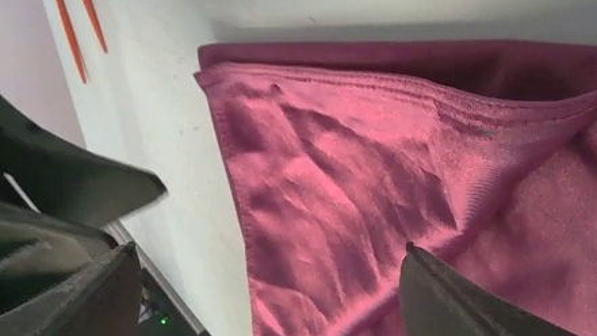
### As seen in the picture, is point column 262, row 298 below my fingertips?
Yes.

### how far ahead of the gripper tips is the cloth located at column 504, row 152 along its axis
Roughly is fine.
3 centimeters or so.

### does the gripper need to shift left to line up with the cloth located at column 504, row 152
No

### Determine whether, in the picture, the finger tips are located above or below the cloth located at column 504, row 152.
In the picture, the finger tips are below the cloth located at column 504, row 152.

